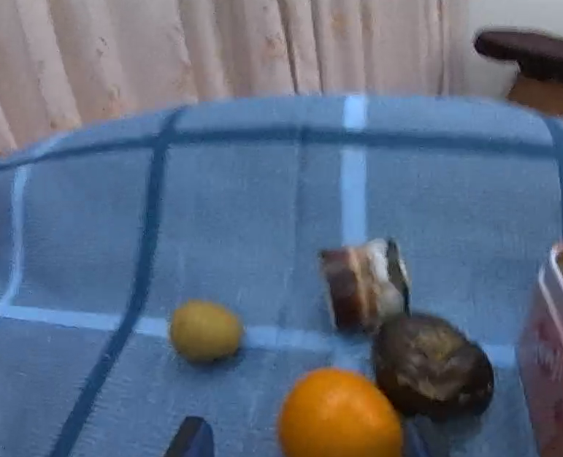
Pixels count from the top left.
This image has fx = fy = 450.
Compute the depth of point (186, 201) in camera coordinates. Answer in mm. 226
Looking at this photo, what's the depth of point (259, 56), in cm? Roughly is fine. 121
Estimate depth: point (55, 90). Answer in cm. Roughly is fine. 83
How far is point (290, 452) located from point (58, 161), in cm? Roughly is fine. 23
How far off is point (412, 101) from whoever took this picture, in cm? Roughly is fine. 22
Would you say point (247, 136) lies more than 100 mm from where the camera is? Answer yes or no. yes
